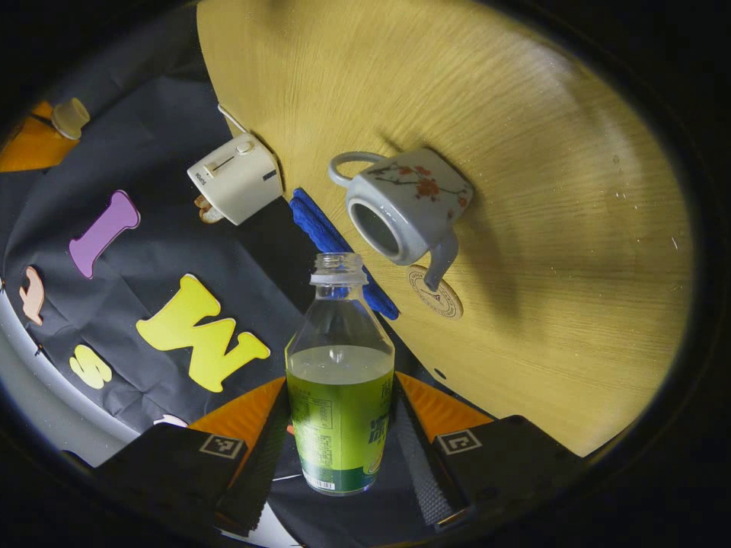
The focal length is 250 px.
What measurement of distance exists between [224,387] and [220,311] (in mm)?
290

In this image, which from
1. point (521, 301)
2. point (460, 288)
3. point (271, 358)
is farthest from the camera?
point (271, 358)

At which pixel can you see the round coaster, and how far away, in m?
(438, 297), 0.281 m

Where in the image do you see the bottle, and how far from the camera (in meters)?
(340, 380), 0.096 meters

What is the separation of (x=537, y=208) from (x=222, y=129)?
693 mm

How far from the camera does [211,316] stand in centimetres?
53.1

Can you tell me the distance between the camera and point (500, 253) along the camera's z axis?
150mm

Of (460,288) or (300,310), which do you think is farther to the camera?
(300,310)

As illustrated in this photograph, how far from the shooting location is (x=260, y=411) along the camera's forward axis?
8.7 cm

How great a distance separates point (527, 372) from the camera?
209mm

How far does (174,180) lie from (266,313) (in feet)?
1.58

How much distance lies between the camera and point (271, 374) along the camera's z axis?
0.61 m

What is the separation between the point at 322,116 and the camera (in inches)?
7.29

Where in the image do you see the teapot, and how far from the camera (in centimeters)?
[405, 202], 10.5 centimeters

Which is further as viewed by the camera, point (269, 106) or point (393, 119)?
point (269, 106)

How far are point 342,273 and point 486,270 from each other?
0.409 feet

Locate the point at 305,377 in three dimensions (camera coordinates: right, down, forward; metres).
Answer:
(-0.026, 0.054, 0.099)

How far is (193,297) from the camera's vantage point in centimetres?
50.7

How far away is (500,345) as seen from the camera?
0.23m

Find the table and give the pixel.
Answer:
[534,152]

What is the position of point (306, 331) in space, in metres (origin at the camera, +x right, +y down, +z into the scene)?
(-0.028, 0.032, 0.112)
